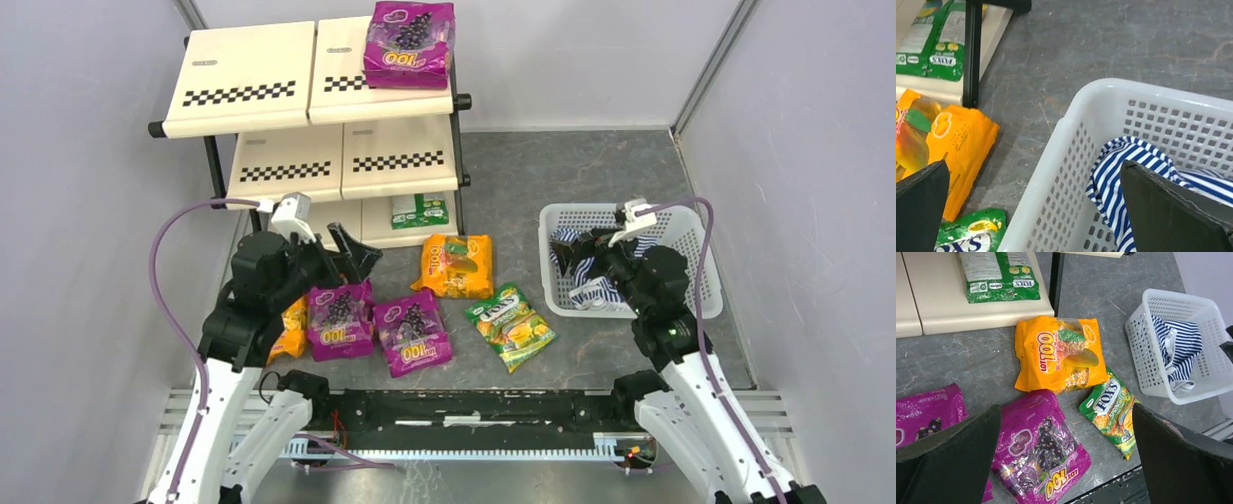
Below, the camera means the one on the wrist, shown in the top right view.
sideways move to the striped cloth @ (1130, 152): 3.8 inches to the right
